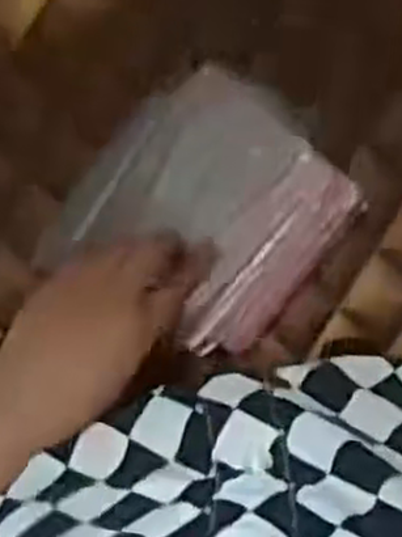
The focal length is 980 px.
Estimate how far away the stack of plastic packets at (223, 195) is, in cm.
58.4
